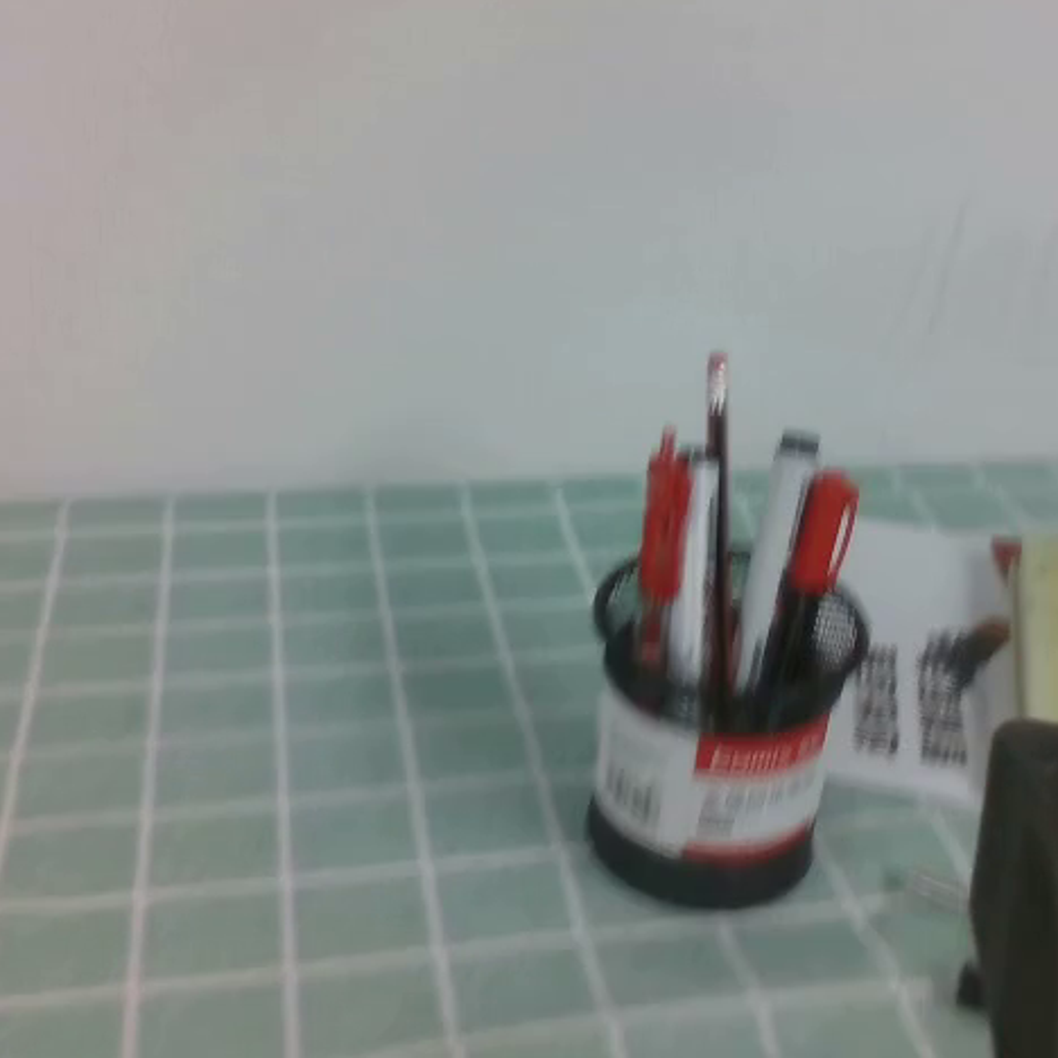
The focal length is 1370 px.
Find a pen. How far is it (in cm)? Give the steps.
Location: (796, 460)
Endpoints: (737, 693), (802, 434)
Span in the image = sqrt((802 - 737)**2 + (693 - 434)**2) = 267 px
Actual span ~ 8.8 cm
Depth = focal length * actual span / span in the image = 1370 * 8.8 / 267 = 45.2 cm
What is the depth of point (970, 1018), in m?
0.424
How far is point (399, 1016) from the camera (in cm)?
41.3
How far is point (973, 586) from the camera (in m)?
0.646
